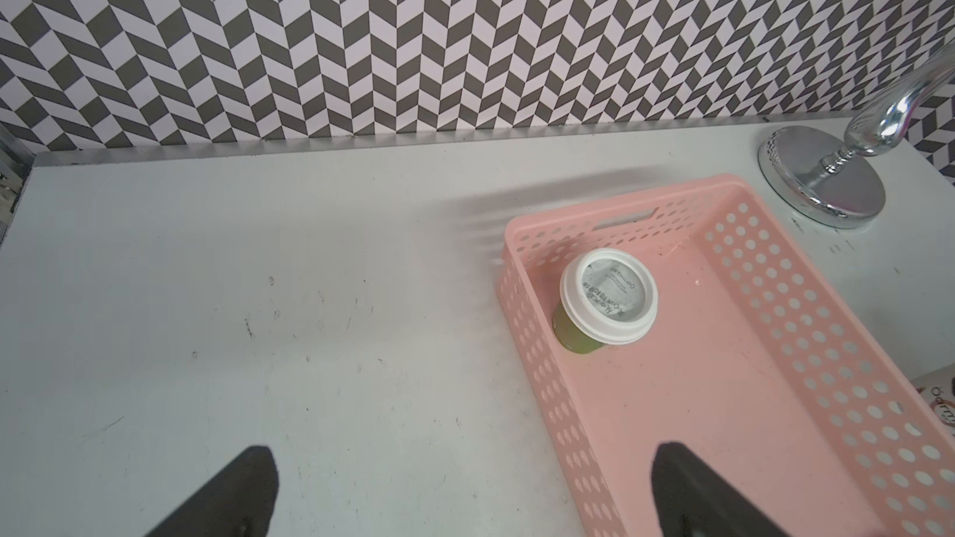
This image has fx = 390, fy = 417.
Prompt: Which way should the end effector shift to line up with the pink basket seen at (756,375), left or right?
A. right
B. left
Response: A. right

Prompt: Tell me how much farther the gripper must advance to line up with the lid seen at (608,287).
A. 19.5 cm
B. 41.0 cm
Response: A. 19.5 cm

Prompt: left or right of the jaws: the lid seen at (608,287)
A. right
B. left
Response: A. right

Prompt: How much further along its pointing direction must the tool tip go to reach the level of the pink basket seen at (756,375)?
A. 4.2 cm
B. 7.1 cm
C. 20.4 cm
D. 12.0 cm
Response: C. 20.4 cm

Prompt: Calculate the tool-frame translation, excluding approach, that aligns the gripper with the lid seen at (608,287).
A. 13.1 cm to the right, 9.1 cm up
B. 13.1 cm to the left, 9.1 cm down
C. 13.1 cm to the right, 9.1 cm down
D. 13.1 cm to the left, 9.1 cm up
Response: C. 13.1 cm to the right, 9.1 cm down

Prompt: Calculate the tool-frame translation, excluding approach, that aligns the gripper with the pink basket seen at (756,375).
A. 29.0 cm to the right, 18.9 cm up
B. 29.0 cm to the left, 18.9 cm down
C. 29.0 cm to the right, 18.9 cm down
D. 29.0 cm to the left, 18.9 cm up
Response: C. 29.0 cm to the right, 18.9 cm down

